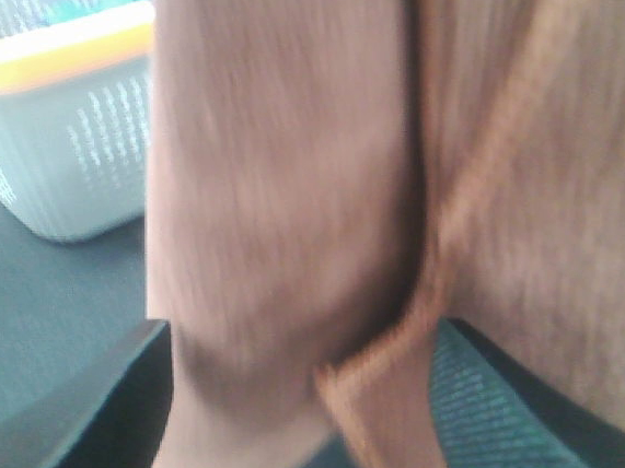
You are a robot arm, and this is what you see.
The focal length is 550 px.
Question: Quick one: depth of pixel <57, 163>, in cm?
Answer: That's 38.9 cm.

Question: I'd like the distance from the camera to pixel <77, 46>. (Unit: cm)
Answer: About 33.1 cm.

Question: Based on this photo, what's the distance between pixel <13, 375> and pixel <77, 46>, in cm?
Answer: approx 22.1 cm

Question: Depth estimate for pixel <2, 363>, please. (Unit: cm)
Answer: 37.5 cm or so.

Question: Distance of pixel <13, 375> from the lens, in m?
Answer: The depth is 0.371 m.

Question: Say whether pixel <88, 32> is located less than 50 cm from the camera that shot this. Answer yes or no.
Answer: yes

